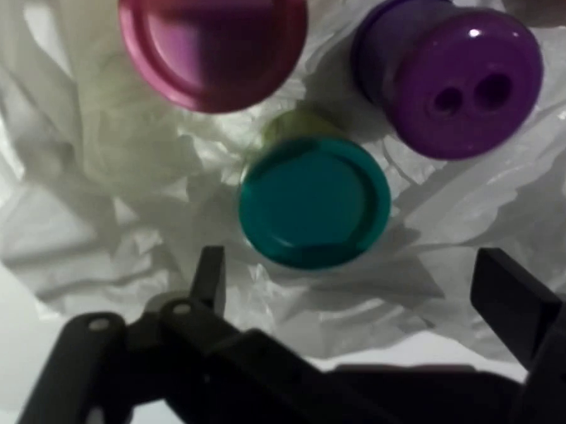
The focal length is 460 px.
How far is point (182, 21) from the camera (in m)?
0.12
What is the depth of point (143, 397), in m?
0.11
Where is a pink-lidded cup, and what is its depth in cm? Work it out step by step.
Location: (213, 39)
Opposite edges: (124, 41), (304, 41)
Size in the image = 304 - 124 = 180 px
Actual size ~ 4.9 cm
Distance = focal length * actual size / size in the image = 460 * 4.9 / 180 = 12.5 cm
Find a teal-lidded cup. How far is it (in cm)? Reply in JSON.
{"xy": [315, 204], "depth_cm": 16.5}
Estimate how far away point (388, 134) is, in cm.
19.7
